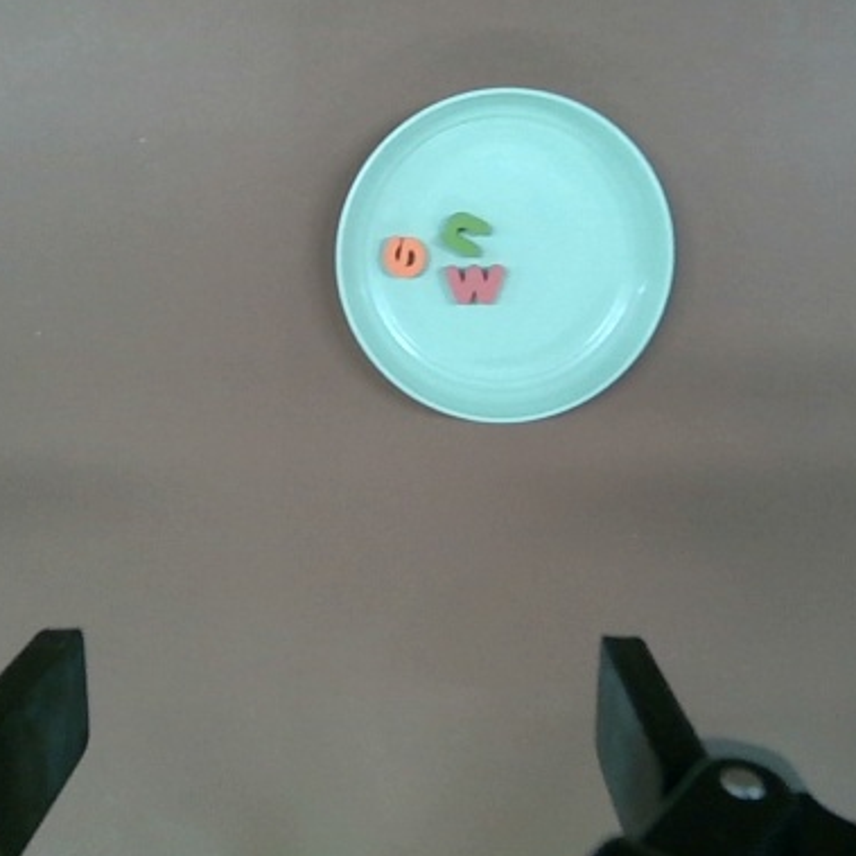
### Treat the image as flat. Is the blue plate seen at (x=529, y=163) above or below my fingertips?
above

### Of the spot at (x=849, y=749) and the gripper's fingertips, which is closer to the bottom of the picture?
the spot at (x=849, y=749)

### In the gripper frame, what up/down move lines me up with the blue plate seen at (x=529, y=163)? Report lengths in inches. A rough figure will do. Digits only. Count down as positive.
-5

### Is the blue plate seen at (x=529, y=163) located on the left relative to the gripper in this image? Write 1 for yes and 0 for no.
0

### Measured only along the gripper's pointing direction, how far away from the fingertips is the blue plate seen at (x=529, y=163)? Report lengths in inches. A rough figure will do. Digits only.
15

